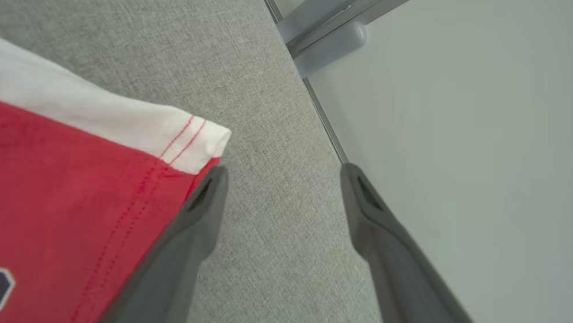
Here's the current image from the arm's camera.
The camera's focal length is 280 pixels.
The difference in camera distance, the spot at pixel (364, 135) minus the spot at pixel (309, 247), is 32.1 centimetres.
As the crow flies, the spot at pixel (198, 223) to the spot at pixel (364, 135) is 47.7 centimetres.
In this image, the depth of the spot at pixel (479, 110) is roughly 37.5 centimetres.
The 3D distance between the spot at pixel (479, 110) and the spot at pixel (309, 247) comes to 31.8 centimetres.
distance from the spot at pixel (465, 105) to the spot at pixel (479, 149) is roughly 6.9 centimetres
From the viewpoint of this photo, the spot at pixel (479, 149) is 40.4 centimetres away.
